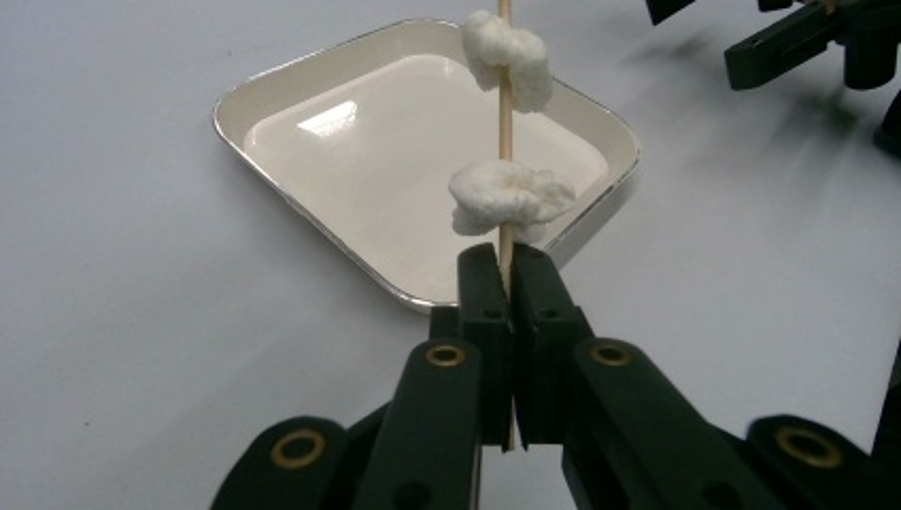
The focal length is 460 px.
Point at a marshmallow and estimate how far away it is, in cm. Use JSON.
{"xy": [498, 45], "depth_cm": 9.3}
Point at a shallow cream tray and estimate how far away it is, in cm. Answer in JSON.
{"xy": [355, 124], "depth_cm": 22.3}
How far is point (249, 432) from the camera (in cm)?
13.4
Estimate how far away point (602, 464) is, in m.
0.063
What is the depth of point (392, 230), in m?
0.186
